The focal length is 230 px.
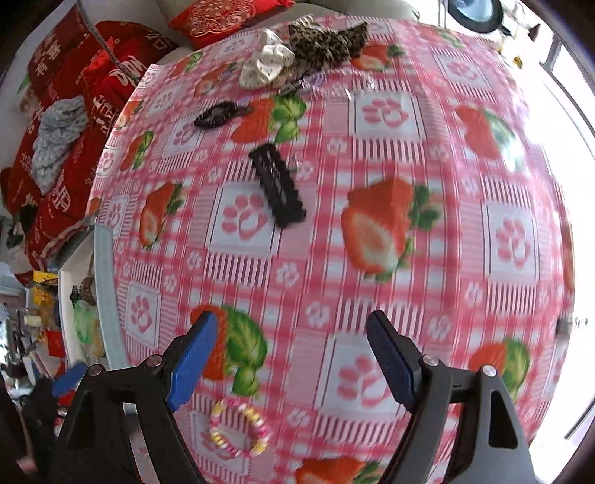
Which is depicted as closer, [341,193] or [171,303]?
[341,193]

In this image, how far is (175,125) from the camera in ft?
0.912

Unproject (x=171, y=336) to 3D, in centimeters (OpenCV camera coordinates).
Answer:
(-12.8, 8.8, 20.9)

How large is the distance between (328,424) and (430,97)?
0.338 metres

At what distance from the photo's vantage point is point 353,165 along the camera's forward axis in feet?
0.610

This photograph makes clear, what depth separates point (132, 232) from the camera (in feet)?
0.848

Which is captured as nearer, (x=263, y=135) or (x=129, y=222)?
(x=263, y=135)

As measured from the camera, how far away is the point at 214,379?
186 mm

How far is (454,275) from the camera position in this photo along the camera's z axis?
0.144 meters

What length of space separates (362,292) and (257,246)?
3.77 inches

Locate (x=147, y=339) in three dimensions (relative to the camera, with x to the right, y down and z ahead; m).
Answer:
(-0.170, 0.101, 0.218)

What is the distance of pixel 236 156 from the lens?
224 millimetres

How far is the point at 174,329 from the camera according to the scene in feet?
0.684

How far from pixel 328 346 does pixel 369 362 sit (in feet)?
0.116

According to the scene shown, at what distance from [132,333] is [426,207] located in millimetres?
349

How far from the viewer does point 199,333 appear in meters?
0.090

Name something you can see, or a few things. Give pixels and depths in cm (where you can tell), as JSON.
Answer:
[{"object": "bead bracelet", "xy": [237, 428]}, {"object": "black hair clip", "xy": [276, 186], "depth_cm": 19.3}]

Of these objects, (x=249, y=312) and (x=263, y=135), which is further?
(x=263, y=135)
